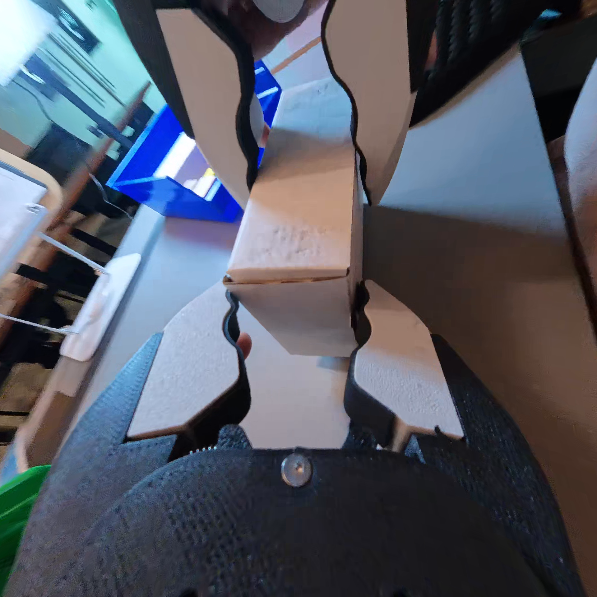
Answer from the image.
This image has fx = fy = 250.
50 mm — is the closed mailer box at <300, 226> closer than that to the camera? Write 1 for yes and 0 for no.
0
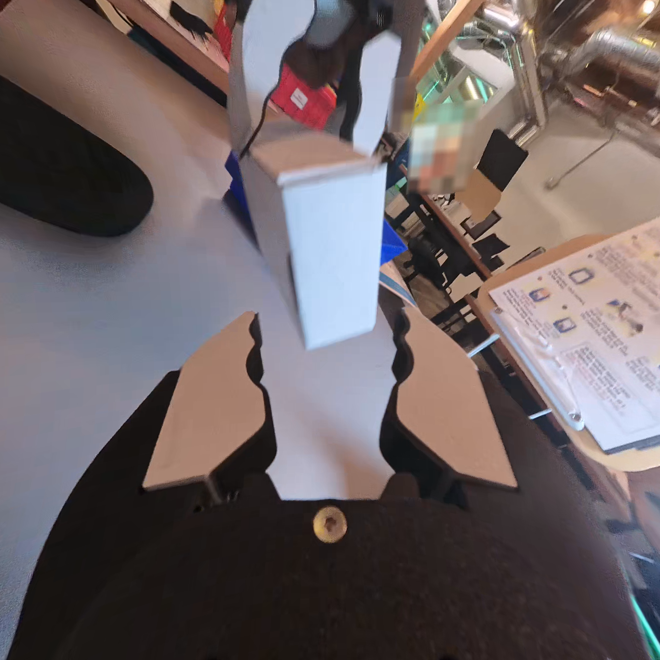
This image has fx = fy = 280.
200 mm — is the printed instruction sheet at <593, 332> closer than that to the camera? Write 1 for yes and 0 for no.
0
